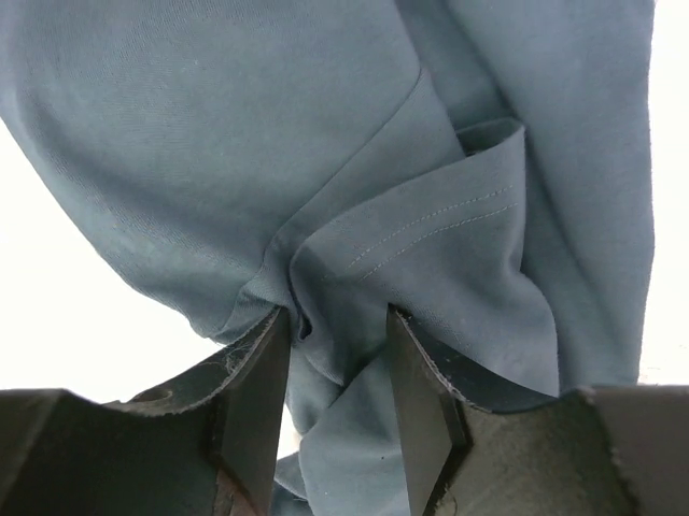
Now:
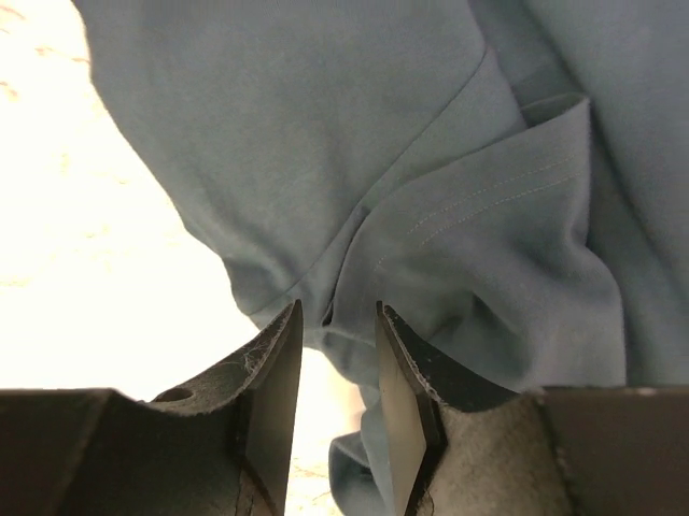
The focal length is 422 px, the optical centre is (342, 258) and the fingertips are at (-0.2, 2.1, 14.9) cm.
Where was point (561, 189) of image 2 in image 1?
[500, 218]
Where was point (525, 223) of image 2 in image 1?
[465, 251]
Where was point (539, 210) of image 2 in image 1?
[479, 238]
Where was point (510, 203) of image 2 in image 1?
[449, 232]
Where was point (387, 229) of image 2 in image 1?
[326, 260]
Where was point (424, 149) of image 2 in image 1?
[357, 173]
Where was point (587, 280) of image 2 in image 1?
[524, 307]
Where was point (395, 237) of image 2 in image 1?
[335, 268]
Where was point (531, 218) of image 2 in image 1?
[470, 247]
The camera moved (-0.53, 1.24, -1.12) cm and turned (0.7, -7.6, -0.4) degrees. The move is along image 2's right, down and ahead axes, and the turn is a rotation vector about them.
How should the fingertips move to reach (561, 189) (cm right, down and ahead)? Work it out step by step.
In image 1: (500, 218)
Lens distortion: small
Corrected for the turn = (500, 218) rotated by (-0.7, 7.6, 0.4) degrees = (568, 222)
Parallax in y = 222 − 189 = 33 px
Pixels from centre = 222 − 258 = -36 px
Depth = (focal length × move down − pixels from centre × move ahead) ÷ parallax = (422 × 1.24 − (-36) × (-1.12)) ÷ 33 = (523.28 − 40.32) ÷ 33 = 482.96 ÷ 33 = 14.6 cm
Right of the camera = (x − centre x) × depth ÷ focal length = (561 − 342) × 14.6 ÷ 422 = 7.6 cm
Down from the camera = (y − centre y) × depth ÷ focal length = (189 − 258) × 14.6 ÷ 422 = -2.4 cm
Offset = (right, down, depth) − fingertips = (7.6, -2.4, 14.6) − (-0.2, 2.1, 14.9) = (7.8, -4.5, -0.3) cm
Is that point where the fingertips would close? no
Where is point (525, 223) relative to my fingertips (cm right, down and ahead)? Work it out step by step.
In image 1: (465, 251)
Lens distortion: small
Corrected for the turn = (465, 251) rotated by (-0.7, 7.6, 0.4) degrees = (529, 257)
Parallax in y = 257 − 223 = 34 px
Pixels from centre = 257 − 258 = -1 px
Depth = (focal length × move down − pixels from centre × move ahead) ÷ parallax = (422 × 1.24 − (-1) × (-1.12)) ÷ 34 = (523.28 − 1.12) ÷ 34 = 522.16 ÷ 34 = 15.4 cm
Right of the camera = (x − centre x) × depth ÷ focal length = (525 − 342) × 15.4 ÷ 422 = 6.7 cm
Down from the camera = (y − centre y) × depth ÷ focal length = (223 − 258) × 15.4 ÷ 422 = -1.3 cm
Offset = (right, down, depth) − fingertips = (6.7, -1.3, 15.4) − (-0.2, 2.1, 14.9) = (6.9, -3.4, 0.5) cm
Is that point where the fingertips would close? no
